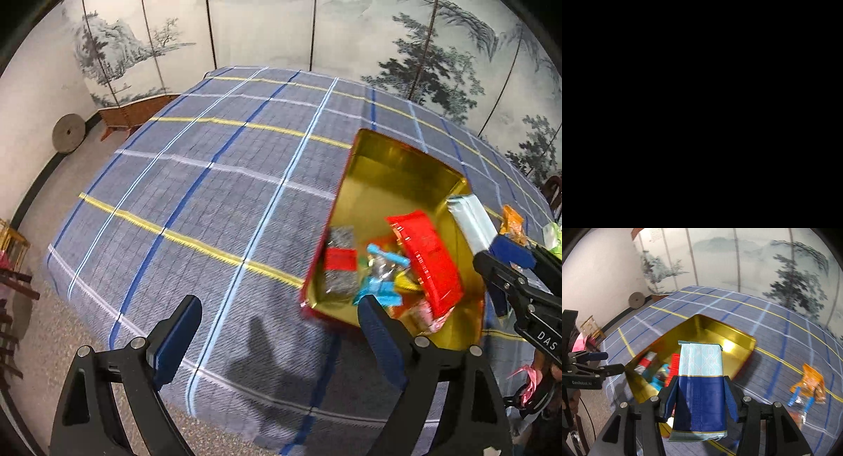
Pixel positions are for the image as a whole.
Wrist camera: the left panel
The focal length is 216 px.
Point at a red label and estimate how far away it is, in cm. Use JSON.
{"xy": [339, 259], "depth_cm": 16.4}
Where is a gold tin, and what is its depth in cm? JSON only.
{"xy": [392, 183], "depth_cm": 25.7}
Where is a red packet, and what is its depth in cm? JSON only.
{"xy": [427, 259], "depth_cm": 16.1}
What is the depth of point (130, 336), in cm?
15.9
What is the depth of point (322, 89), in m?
0.403
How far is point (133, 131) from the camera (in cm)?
138.3
